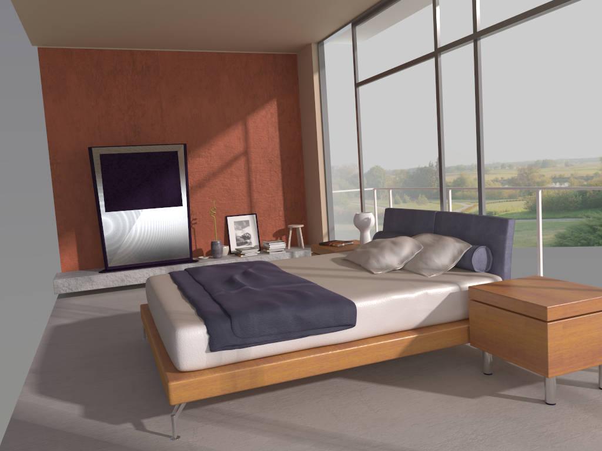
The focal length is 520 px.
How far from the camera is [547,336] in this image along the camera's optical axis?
274 centimetres

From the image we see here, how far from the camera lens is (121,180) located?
6.61 metres

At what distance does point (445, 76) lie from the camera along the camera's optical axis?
74.5ft

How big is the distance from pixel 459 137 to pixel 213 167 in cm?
1764

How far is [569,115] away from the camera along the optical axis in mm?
21349

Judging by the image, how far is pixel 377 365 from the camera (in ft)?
11.7

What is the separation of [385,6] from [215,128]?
9.65 feet

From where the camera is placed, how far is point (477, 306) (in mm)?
3232

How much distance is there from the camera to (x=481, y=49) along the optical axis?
22.1 m

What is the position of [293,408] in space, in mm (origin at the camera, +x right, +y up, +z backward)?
(-42, -1052, -2994)

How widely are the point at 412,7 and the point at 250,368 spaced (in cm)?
477

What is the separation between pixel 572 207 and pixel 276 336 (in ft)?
72.2

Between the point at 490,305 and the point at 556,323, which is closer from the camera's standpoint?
the point at 556,323

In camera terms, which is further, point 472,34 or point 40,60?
point 40,60

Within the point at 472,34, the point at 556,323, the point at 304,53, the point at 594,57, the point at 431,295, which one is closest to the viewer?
the point at 556,323

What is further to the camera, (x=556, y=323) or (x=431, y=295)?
(x=431, y=295)

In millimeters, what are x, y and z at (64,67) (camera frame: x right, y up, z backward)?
(-3022, 2028, -6674)

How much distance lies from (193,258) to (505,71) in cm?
1906

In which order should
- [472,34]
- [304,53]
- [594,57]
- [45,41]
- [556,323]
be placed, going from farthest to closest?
[594,57] → [304,53] → [45,41] → [472,34] → [556,323]

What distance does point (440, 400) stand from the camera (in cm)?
297

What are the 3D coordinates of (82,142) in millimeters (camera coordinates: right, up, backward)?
(-2851, 1086, -6805)

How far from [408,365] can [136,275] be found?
13.7 feet

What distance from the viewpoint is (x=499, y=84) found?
72.4ft
